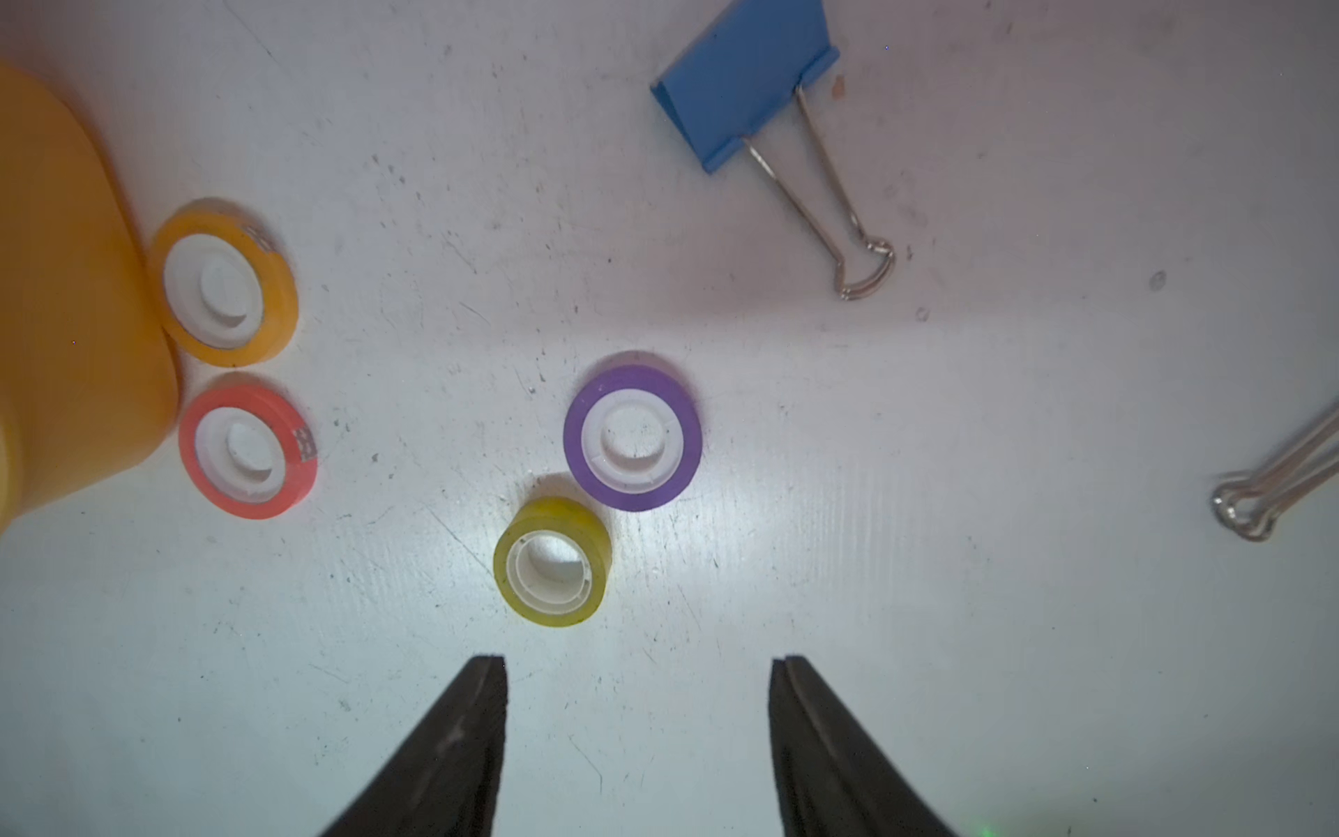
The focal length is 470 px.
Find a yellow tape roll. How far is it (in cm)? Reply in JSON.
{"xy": [555, 553], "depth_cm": 20.8}
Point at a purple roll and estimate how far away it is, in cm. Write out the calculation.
Location: (634, 483)
Edges: (615, 368), (650, 508)
Span in the image = √((650 - 615)² + (508 - 368)²) = 144 px
True span ≈ 5.5 cm
Depth = focal length × true span / span in the image = 470 × 5.5 / 144 = 18.0 cm
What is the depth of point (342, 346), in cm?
19.1
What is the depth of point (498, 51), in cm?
16.3
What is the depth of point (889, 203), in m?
0.167
